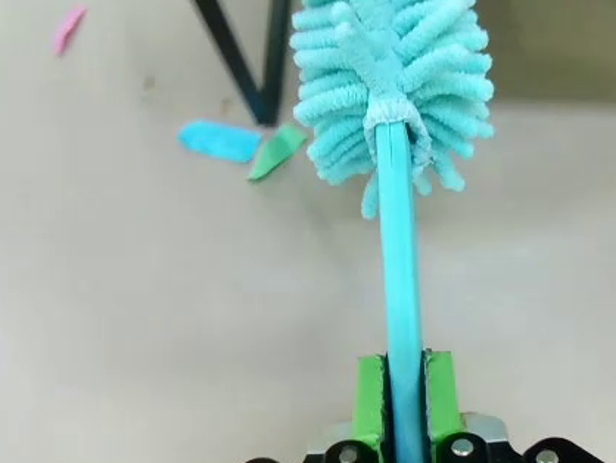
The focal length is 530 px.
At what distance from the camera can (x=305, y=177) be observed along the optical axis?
31.0 centimetres

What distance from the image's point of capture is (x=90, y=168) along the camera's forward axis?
13.05 inches

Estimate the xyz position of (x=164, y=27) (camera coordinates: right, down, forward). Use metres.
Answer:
(-0.103, -0.142, 0.350)

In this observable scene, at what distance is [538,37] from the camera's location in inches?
12.29

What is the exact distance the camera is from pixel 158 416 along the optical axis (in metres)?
0.290

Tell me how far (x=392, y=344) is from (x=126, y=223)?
0.228m

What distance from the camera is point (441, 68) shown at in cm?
15.5

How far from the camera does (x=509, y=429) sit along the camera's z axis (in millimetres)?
262

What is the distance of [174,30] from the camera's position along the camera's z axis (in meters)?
0.348

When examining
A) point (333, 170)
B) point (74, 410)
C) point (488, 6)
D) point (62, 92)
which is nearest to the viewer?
point (333, 170)

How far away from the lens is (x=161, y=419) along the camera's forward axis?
0.289m

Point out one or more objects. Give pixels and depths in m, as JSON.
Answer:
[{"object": "turquoise duster", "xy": [389, 61], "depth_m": 0.156}]

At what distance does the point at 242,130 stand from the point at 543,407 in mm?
238

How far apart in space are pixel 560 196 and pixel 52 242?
0.317m

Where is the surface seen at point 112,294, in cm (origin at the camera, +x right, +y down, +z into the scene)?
(-11.9, 3.8, 31.0)

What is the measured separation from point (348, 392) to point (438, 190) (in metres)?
0.123

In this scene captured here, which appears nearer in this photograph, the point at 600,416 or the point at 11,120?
the point at 600,416

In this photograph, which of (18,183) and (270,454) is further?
(18,183)
